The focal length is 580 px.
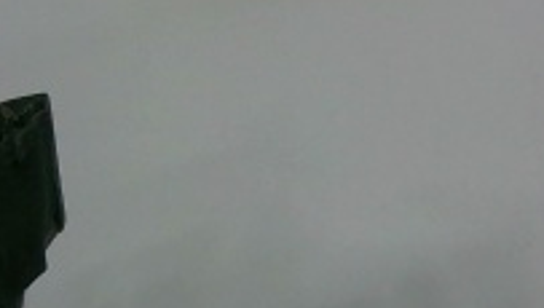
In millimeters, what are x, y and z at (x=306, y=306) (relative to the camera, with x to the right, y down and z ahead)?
(11, 45, 178)

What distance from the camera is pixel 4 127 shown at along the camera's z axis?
3.16 inches

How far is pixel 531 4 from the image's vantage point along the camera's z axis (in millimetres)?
274

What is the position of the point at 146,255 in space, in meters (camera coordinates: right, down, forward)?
(-0.040, 0.032, 0.191)

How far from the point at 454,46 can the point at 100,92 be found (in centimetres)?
15.4

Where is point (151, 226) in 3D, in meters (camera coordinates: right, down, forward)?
(-0.040, 0.024, 0.198)

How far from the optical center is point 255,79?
24.3 centimetres

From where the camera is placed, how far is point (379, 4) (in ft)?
0.908

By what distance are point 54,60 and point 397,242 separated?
16.4cm

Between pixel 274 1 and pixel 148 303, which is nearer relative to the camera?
pixel 148 303

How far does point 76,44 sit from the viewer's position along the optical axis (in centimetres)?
26.1

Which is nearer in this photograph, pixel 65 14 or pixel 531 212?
pixel 531 212

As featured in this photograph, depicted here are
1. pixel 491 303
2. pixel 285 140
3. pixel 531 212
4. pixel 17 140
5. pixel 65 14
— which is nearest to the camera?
pixel 17 140

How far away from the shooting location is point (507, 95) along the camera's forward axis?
0.234 metres

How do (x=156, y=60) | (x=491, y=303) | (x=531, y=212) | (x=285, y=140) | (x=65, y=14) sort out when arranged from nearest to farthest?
(x=491, y=303)
(x=531, y=212)
(x=285, y=140)
(x=156, y=60)
(x=65, y=14)

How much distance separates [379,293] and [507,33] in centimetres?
14.6

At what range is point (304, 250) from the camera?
0.626 ft

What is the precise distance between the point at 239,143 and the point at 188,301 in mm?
64

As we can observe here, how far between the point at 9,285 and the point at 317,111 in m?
0.163

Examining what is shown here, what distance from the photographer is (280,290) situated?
0.597 ft

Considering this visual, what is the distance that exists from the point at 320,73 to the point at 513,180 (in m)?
0.087

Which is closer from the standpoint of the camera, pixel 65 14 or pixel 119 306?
pixel 119 306

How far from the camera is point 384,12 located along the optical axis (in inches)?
10.72
